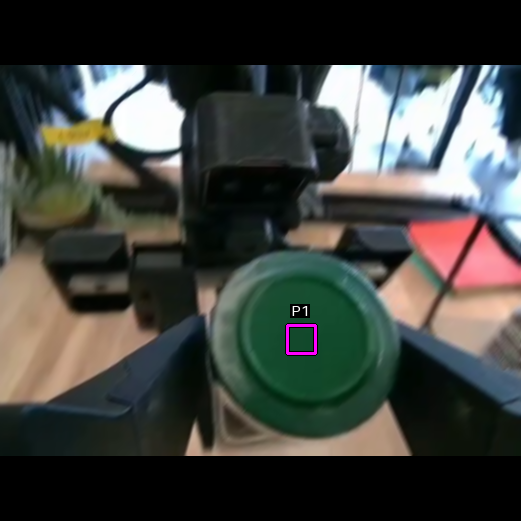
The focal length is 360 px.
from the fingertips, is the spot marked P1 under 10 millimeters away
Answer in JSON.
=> {"estimate": false}
